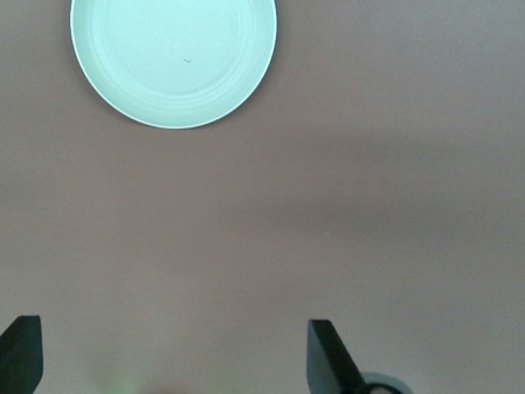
The green plate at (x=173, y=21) is the target. How far do I shift sideways and vertically to align?
left by 2.6 cm, up by 17.9 cm
The green plate: still ahead of the fingertips after they advance 48 cm in the direction they face?
no
